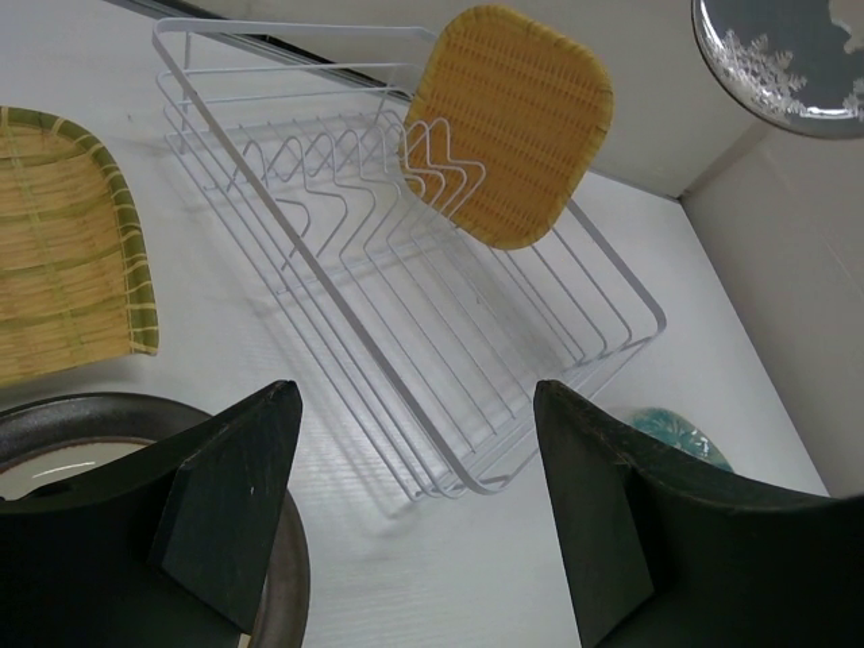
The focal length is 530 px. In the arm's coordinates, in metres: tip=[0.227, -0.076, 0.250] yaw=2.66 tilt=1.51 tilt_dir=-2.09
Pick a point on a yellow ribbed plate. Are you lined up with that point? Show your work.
Yellow ribbed plate: at (76, 286)
Where the gripper would land if lowered vertically: (238, 557)
Error right in the image ≈ -0.138 m
Error up in the image ≈ 0.148 m
Image right, in the arm's axes = (cos(yaw), sin(yaw)) = (cos(2.66), sin(2.66)) = (-0.886, 0.463)
Image up, in the arm's axes = (-sin(yaw), cos(yaw)) = (-0.463, -0.886)
Move = error right × image right + error up × image up = -0.138 × (-0.886, 0.463) + 0.148 × (-0.463, -0.886) = (0.054, -0.195) m
Target = tip + move = (0.227, -0.076) + (0.054, -0.195) = (0.281, -0.271) m
Length of the move = √(0.054² + (-0.195)²) = 0.202 m
Lined up (within 0.02 m)? 0.202 ≥ 0.02, so no
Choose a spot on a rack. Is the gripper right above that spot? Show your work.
Rack: at (434, 330)
Where the gripper would land if lowered vertically: (238, 557)
Error right in the image ≈ 0.139 m
Error up in the image ≈ 0.219 m
Image right, in the arm's axes = (cos(yaw), sin(yaw)) = (cos(2.66), sin(2.66)) = (-0.886, 0.463)
Image up, in the arm's axes = (-sin(yaw), cos(yaw)) = (-0.463, -0.886)
Move = error right × image right + error up × image up = 0.139 × (-0.886, 0.463) + 0.219 × (-0.463, -0.886) = (-0.225, -0.130) m
Target = tip + move = (0.227, -0.076) + (-0.225, -0.130) = (0.002, -0.206) m
Length of the move = √((-0.225)² + (-0.130)²) = 0.260 m
Lined up (within 0.02 m)? 0.260 ≥ 0.02, so no
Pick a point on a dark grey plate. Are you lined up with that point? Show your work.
Dark grey plate: at (37, 428)
Where the gripper would land if lowered vertically: (238, 557)
Error right in the image ≈ -0.124 m
Error up in the image ≈ 0.049 m
Image right, in the arm's axes = (cos(yaw), sin(yaw)) = (cos(2.66), sin(2.66)) = (-0.886, 0.463)
Image up, in the arm's axes = (-sin(yaw), cos(yaw)) = (-0.463, -0.886)
Move = error right × image right + error up × image up = -0.124 × (-0.886, 0.463) + 0.049 × (-0.463, -0.886) = (0.087, -0.101) m
Target = tip + move = (0.227, -0.076) + (0.087, -0.101) = (0.314, -0.177) m
Length of the move = √(0.087² + (-0.101)²) = 0.133 m
Lined up (within 0.02 m)? 0.133 ≥ 0.02, so no
